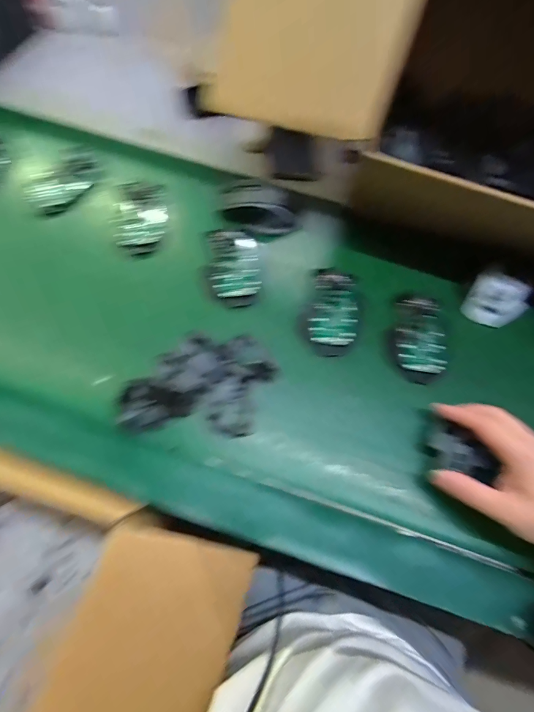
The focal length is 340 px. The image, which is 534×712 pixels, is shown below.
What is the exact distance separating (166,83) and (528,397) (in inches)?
29.57

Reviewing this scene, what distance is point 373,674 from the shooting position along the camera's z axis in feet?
1.005

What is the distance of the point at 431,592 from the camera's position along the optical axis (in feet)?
1.026

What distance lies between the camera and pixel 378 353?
0.405 m

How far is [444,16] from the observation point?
18.93 inches

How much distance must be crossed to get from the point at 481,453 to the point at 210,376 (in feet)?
0.910

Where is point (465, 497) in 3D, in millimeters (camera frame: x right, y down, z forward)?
(180, 128, 312)

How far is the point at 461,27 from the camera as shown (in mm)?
460

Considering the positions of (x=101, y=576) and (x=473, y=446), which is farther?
(x=473, y=446)

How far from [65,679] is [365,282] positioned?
0.462 meters

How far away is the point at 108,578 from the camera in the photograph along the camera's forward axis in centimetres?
28.0

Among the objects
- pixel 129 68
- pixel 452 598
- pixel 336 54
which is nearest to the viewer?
pixel 452 598

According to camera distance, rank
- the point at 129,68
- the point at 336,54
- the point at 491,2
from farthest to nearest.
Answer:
the point at 129,68
the point at 491,2
the point at 336,54

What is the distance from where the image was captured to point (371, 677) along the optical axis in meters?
0.302

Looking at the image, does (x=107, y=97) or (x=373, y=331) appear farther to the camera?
(x=107, y=97)

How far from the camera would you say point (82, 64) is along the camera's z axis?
587 millimetres

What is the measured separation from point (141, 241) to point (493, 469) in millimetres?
469

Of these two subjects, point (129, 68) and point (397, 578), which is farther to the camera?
point (129, 68)

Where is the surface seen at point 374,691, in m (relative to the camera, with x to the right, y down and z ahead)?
(0.091, 0.283, 0.290)

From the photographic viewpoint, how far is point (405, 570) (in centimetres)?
31.8

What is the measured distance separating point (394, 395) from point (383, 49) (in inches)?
13.35

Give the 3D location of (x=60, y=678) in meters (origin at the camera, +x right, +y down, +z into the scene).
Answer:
(-0.150, 0.234, 0.249)

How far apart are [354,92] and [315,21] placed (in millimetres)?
86
